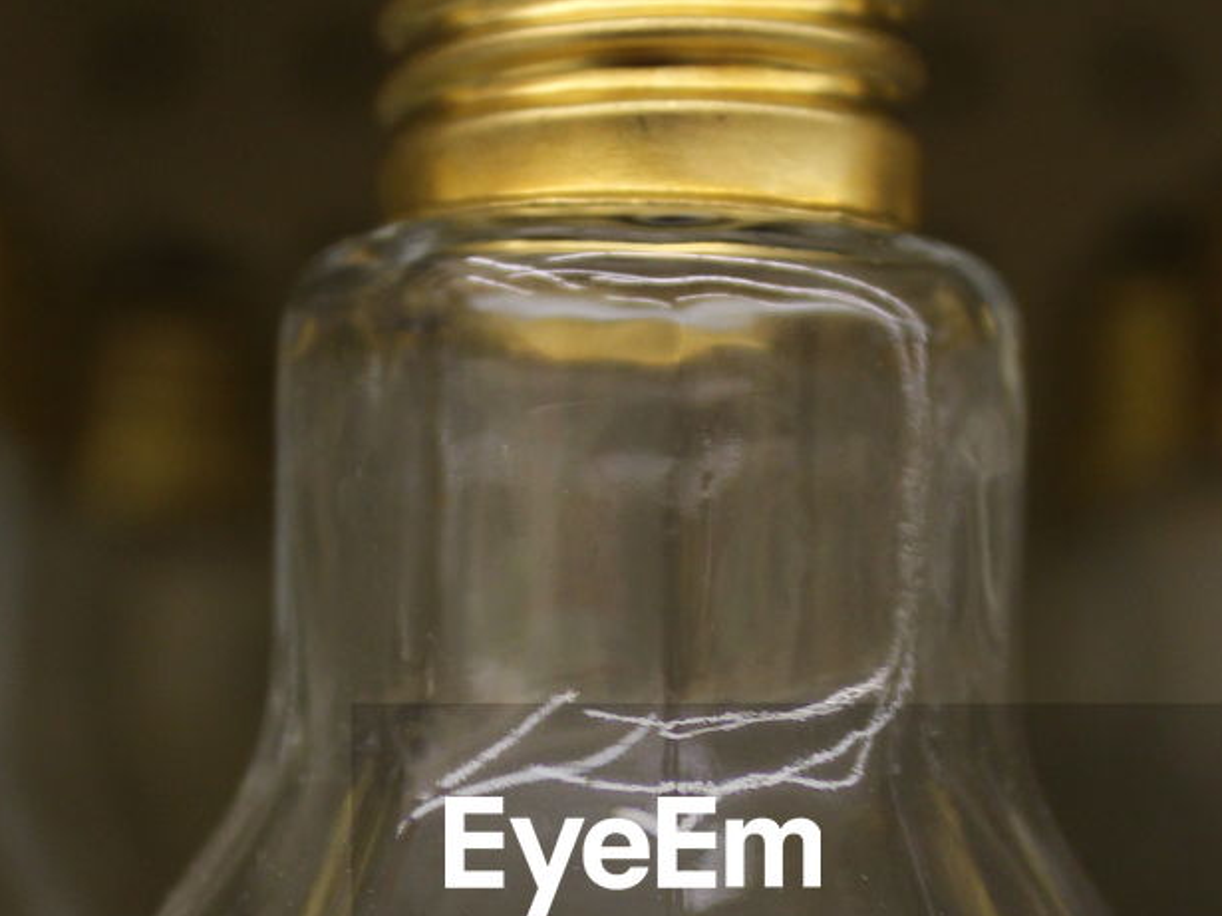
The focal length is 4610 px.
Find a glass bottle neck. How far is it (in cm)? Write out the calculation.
Location: (648, 469)
Endpoints: (289, 463), (1016, 469)
Span in pixels = √((1016 - 289)² + (469 - 463)²) = 727 px
Physical span ≈ 4.5 cm
Distance = focal length × physical span / span in pixels = 4610 × 4.5 / 727 = 28.5 cm
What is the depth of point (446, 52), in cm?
28.2
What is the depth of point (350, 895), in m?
0.28
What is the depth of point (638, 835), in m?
0.28
